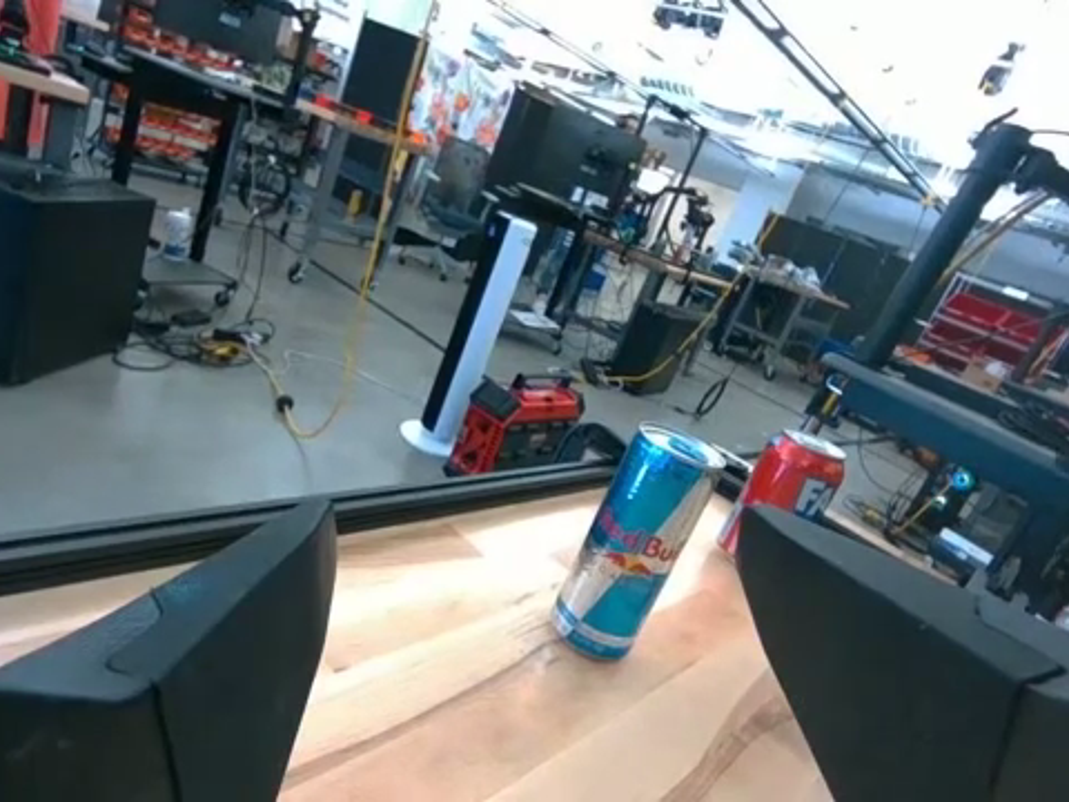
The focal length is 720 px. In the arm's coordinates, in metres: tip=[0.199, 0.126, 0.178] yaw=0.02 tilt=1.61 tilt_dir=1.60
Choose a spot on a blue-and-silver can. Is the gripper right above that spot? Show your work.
Blue-and-silver can: pixel (635, 546)
Going straight down, the gripper lands: below the picture
Offset right in the picture ≈ 0.121 m
Offset up in the picture ≈ 0.251 m
Picture right, in the arm's axes = (cos(yaw), sin(yaw)) = (cos(0.02), sin(0.02)) = (1.000, 0.020)
Picture up, in the arm's axes = (-sin(yaw), cos(yaw)) = (-0.020, 1.000)
Move = offset right × picture right + offset up × picture up = 0.121 × (1.000, 0.020) + 0.251 × (-0.020, 1.000) = (0.116, 0.253) m
Goal = tip + move = (0.199, 0.126) + (0.116, 0.253) = (0.315, 0.379) m
Distance to move = √(0.116² + 0.253²) = 0.278 m
Lined up (within 0.02 m)? 0.278 ≥ 0.02, so no
